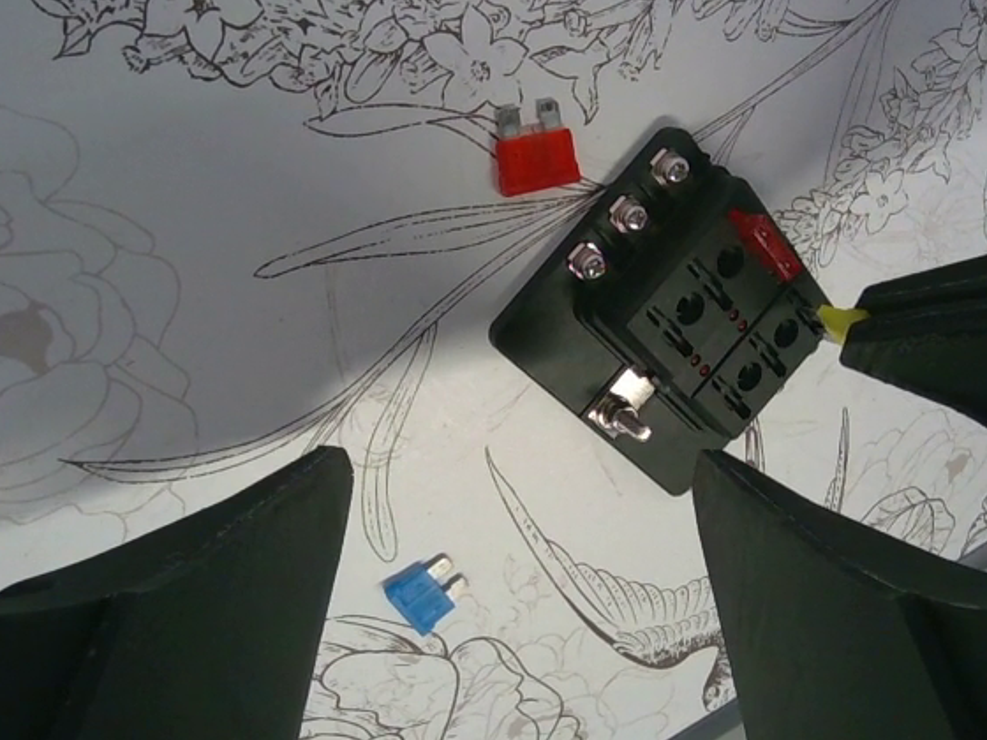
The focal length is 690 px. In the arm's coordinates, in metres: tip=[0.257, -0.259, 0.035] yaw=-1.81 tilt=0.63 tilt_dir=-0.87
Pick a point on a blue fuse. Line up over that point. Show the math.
Blue fuse: pixel (423, 592)
Spot straight below the gripper: (456, 410)
Gap right in the image ≈ -0.012 m
Gap up in the image ≈ -0.052 m
Image right, in the arm's axes = (cos(yaw), sin(yaw)) = (cos(-1.81), sin(-1.81)) = (-0.237, -0.972)
Image up, in the arm's axes = (-sin(yaw), cos(yaw)) = (0.972, -0.237)
Move = gap right × image right + gap up × image up = -0.012 × (-0.237, -0.972) + (-0.052) × (0.972, -0.237) = (-0.048, 0.024) m
Target = tip + move = (0.257, -0.259) + (-0.048, 0.024) = (0.209, -0.235) m
Distance to move = √((-0.048)² + 0.024²) = 0.054 m
Lined up before the move (within 0.02 m)? 0.054 ≥ 0.02, so no
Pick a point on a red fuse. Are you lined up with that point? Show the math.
Red fuse: pixel (536, 157)
Spot straight below the gripper: (456, 410)
Gap right in the image ≈ 0.020 m
Gap up in the image ≈ 0.061 m
Image right, in the arm's axes = (cos(yaw), sin(yaw)) = (cos(-1.81), sin(-1.81)) = (-0.237, -0.972)
Image up, in the arm's axes = (-sin(yaw), cos(yaw)) = (0.972, -0.237)
Move = gap right × image right + gap up × image up = 0.020 × (-0.237, -0.972) + 0.061 × (0.972, -0.237) = (0.055, -0.034) m
Target = tip + move = (0.257, -0.259) + (0.055, -0.034) = (0.312, -0.293) m
Distance to move = √(0.055² + (-0.034)²) = 0.065 m
Lined up (within 0.02 m)? 0.065 ≥ 0.02, so no
